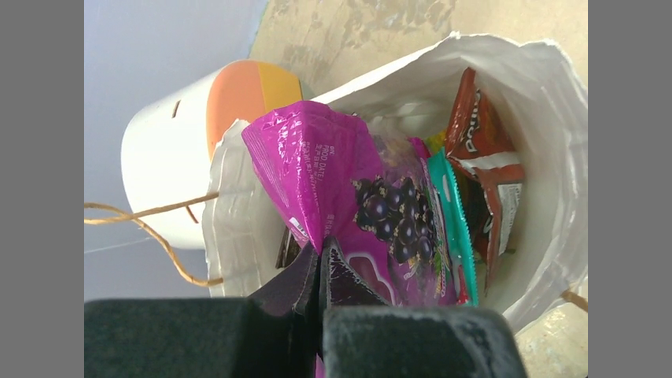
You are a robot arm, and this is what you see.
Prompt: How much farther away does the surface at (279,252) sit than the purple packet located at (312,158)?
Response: 16.3 centimetres

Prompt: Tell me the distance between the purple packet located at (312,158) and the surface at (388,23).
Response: 41.5 centimetres

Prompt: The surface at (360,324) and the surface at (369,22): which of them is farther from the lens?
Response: The surface at (369,22)

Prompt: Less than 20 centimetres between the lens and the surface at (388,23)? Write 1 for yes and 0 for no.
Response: 0

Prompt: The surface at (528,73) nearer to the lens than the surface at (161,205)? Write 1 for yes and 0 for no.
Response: 1

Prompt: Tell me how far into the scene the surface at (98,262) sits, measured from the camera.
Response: 54.2 centimetres

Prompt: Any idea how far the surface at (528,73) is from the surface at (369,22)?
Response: 36.8 centimetres

